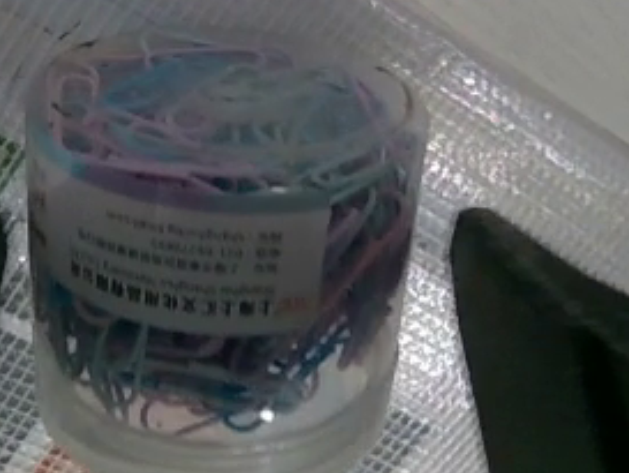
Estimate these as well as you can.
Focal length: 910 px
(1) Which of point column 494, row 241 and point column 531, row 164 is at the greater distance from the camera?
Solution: Point column 531, row 164
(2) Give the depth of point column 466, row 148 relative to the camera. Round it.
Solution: Approximately 18 centimetres
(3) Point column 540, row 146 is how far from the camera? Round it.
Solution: Approximately 18 centimetres
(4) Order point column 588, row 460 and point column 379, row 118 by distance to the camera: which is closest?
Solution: Point column 588, row 460
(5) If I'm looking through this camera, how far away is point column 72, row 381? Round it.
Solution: Approximately 13 centimetres
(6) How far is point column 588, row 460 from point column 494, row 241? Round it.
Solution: Approximately 4 centimetres
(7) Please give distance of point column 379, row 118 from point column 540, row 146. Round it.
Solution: Approximately 7 centimetres
